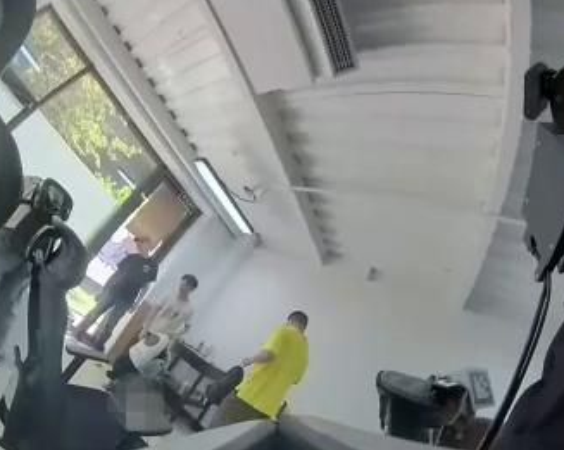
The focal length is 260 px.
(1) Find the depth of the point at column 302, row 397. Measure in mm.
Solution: 3535 mm
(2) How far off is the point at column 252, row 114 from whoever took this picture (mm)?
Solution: 3233 mm
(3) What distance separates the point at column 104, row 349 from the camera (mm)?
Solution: 3930 mm
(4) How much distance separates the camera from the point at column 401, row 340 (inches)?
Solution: 146.9 in
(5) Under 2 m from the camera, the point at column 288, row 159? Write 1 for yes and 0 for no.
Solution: 0
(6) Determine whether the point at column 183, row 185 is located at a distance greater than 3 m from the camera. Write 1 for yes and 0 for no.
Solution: 1
